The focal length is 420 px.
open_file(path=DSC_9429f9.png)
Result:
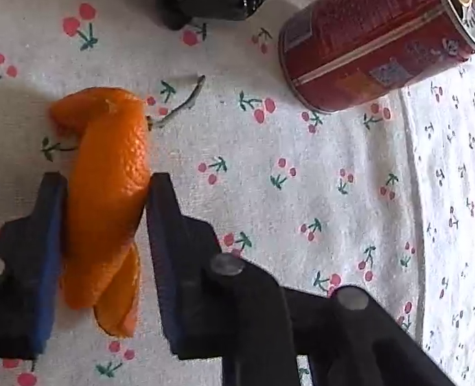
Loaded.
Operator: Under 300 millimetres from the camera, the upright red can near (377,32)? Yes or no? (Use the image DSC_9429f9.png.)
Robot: Yes
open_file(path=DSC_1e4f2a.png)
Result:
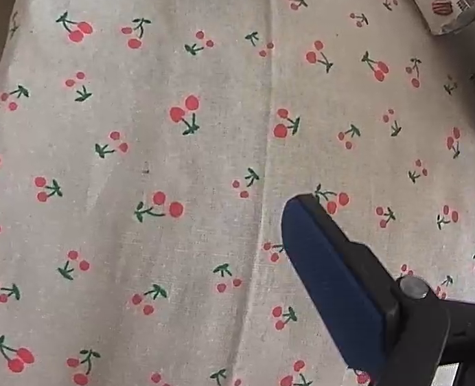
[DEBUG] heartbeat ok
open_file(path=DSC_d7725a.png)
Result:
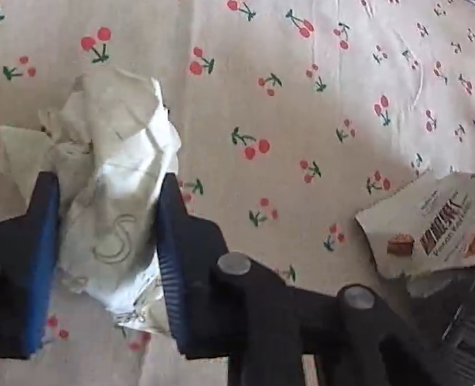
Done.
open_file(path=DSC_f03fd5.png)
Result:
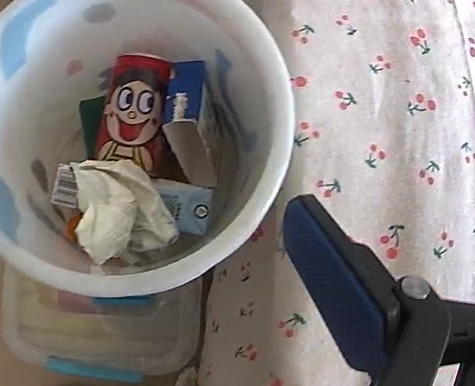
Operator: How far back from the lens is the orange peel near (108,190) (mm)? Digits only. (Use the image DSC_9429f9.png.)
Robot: 105
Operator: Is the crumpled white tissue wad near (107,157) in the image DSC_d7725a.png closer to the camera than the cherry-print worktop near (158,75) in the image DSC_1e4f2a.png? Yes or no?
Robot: Yes
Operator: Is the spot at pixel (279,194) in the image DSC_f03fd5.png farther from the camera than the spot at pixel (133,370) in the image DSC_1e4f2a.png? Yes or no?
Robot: Yes
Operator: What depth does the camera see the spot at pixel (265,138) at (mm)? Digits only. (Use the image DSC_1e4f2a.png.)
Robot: 188
